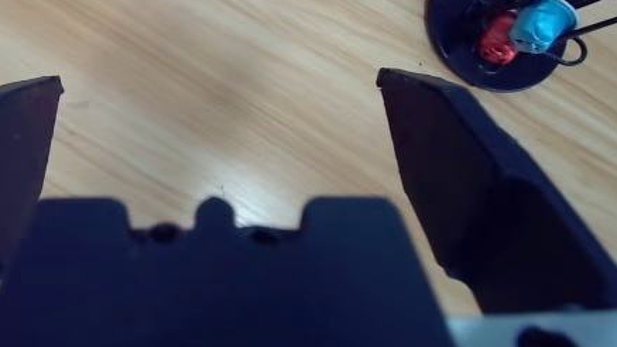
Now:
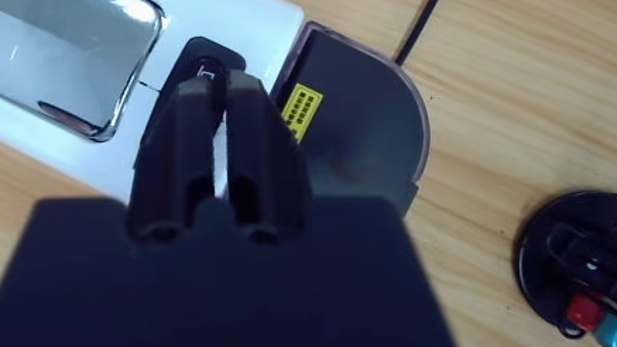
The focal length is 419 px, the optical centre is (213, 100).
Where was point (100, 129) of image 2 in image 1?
out of view
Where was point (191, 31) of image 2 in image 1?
out of view
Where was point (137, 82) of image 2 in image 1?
out of view
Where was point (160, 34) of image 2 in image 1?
out of view
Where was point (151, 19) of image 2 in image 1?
out of view
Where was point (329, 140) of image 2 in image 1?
out of view
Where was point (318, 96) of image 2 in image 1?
out of view
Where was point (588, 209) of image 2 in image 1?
out of view
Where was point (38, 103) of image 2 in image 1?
out of view
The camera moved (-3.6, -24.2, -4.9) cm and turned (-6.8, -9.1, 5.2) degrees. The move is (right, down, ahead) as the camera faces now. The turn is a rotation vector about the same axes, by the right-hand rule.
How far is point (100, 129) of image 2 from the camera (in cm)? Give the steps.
Same point in image 1: out of view, so can't triangulate
Depth by eye ~ 13.5 cm
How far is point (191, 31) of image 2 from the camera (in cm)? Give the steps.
Same point in image 1: out of view, so can't triangulate
Depth by eye ~ 13.2 cm
